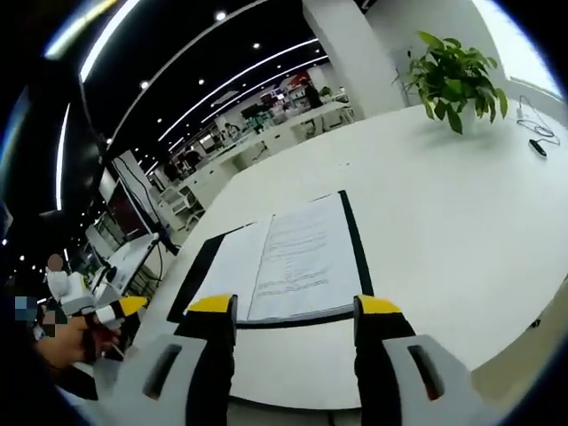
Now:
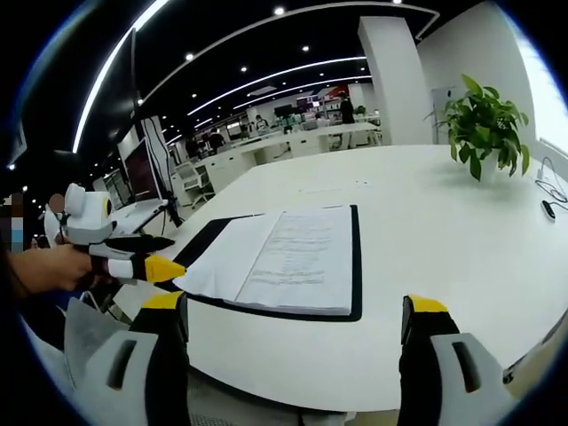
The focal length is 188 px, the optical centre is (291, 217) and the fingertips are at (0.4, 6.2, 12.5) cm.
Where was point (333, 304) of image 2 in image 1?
[344, 301]
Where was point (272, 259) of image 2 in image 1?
[273, 268]
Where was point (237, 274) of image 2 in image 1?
[244, 291]
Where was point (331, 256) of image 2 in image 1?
[331, 250]
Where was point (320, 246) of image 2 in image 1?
[318, 242]
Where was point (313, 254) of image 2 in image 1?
[313, 253]
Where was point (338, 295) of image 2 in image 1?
[347, 290]
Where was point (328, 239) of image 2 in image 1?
[324, 233]
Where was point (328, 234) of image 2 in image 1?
[323, 228]
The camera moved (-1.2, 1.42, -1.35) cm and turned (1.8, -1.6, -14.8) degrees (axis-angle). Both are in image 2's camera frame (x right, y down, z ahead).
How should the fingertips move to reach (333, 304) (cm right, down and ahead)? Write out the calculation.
In image 1: (344, 301)
Lens distortion: too large to triangulate
Estimated depth ≈ 23.5 cm
Right of the camera ≈ 5.8 cm
Down from the camera ≈ 12.0 cm
Offset = (right, down, depth) - fingertips = (5.8, 12.0, 23.5) - (0.4, 6.2, 12.5) = (5.4, 5.8, 11.0) cm
Between the fingers? no
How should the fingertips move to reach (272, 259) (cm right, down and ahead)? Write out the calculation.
In image 1: (273, 268)
Lens distortion: small
With the camera's turn undone = (273, 268) rotated by (-1.8, 1.6, 14.8) degrees = (265, 268)
Shift in y = 268 - 259 = 9 px, too small to triangulate
Estimated depth ≈ 35.5 cm
Right of the camera ≈ -3.7 cm
Down from the camera ≈ 8.1 cm
Offset = (right, down, depth) - fingertips = (-3.7, 8.1, 35.5) - (0.4, 6.2, 12.5) = (-4.1, 1.9, 23.0) cm
Between the fingers? no
